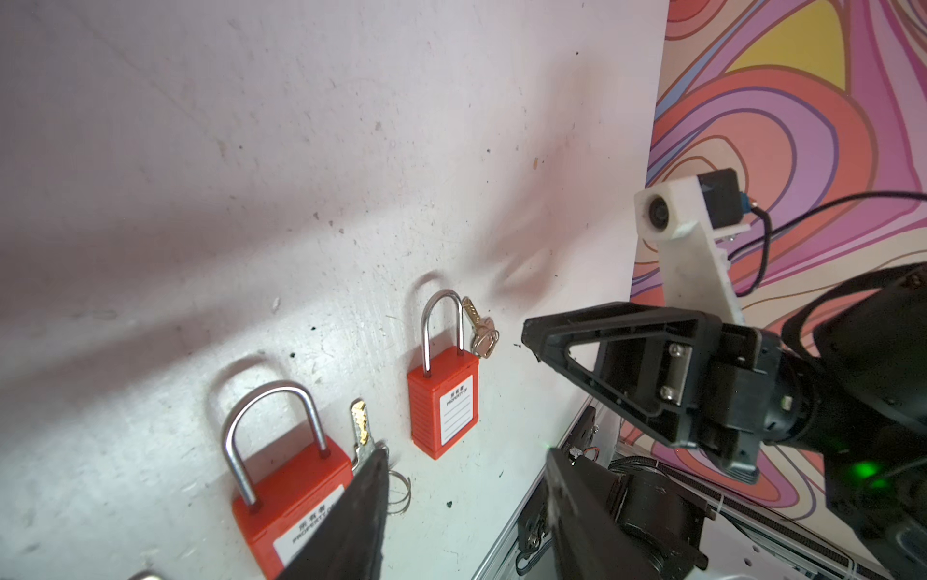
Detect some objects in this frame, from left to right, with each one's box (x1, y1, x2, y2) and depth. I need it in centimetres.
1. red padlock: [224, 380, 353, 580]; 11.4 cm
2. small metal key: [351, 399, 377, 471]; 16.2 cm
3. red padlock: [407, 290, 479, 460]; 17.3 cm
4. small metal key: [462, 297, 499, 358]; 22.3 cm

